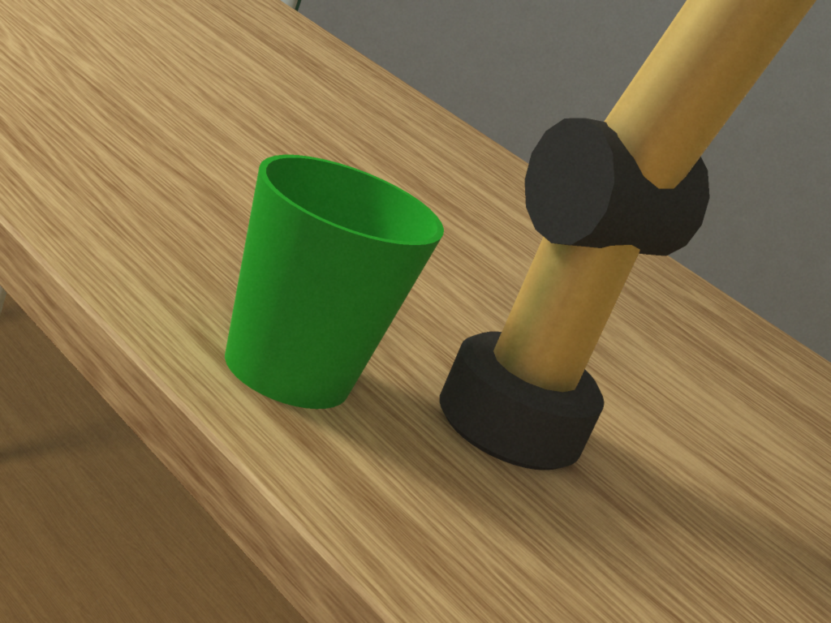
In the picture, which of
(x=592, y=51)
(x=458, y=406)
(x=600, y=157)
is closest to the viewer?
(x=600, y=157)

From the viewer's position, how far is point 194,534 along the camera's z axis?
2.023 metres

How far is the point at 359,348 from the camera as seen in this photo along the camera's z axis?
584 millimetres

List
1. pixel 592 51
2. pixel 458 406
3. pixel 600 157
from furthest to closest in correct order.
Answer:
pixel 592 51
pixel 458 406
pixel 600 157

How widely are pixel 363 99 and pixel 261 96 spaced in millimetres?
117

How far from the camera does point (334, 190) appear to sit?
61.9 cm

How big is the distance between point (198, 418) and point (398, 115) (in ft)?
1.838

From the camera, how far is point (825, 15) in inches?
134.24

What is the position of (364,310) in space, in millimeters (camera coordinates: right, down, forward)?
(-21, -1, 569)

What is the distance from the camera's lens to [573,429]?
24.02 inches

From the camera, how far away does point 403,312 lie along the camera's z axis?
72.5 centimetres

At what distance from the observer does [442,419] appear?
630mm

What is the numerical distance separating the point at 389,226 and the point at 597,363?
0.193 meters

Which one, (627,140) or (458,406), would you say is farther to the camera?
(458,406)

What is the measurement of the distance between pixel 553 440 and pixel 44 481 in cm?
153.3

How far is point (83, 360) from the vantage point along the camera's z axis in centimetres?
60.4

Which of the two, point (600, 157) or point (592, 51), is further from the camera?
point (592, 51)

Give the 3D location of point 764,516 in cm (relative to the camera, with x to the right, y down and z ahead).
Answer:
(16.7, 9.8, 66.2)

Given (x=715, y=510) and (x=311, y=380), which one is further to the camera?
(x=715, y=510)

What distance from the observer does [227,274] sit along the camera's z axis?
0.687 meters

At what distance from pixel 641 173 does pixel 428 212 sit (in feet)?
0.311

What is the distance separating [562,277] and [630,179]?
0.055 metres

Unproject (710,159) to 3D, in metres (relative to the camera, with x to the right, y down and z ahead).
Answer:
(0.769, -0.397, 3.603)
